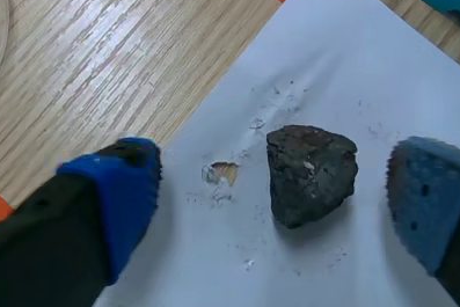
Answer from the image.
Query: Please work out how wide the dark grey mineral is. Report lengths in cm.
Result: Around 2.2 cm
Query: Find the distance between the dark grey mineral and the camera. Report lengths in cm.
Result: Around 11.3 cm
